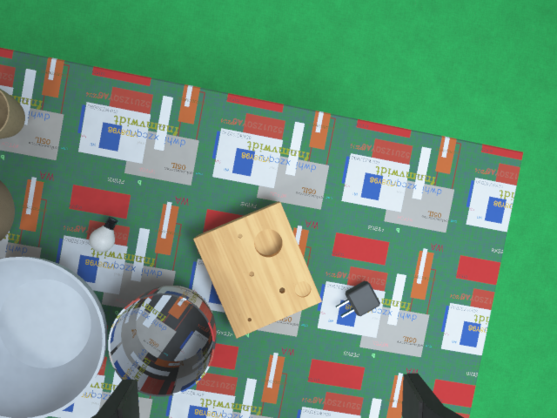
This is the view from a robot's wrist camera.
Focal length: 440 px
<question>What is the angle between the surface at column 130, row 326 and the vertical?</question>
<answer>About 13 degrees</answer>
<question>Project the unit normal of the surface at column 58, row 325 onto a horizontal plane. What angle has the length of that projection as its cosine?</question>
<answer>About 90 degrees</answer>
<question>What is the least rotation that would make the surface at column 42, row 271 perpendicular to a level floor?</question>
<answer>About 41 degrees</answer>
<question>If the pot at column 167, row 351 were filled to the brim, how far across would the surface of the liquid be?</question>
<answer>About 10.4 centimeters</answer>
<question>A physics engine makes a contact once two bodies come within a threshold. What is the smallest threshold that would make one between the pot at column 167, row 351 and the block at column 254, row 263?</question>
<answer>About 1.4 centimeters</answer>
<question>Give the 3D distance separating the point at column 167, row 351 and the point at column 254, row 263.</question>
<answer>About 15.5 centimeters</answer>
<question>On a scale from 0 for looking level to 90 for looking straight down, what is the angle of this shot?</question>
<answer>About 86 degrees</answer>
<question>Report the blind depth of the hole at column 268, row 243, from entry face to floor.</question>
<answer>About 1.5 centimeters</answer>
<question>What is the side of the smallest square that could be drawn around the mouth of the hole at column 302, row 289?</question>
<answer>About 1.8 centimeters</answer>
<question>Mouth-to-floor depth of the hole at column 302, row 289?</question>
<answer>About 0.4 centimeters</answer>
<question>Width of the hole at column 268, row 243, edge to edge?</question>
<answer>About 3.2 centimeters</answer>
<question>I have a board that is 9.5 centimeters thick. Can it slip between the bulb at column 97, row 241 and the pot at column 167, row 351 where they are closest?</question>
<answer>No</answer>
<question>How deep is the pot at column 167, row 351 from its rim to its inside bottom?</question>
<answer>About 6.9 centimeters</answer>
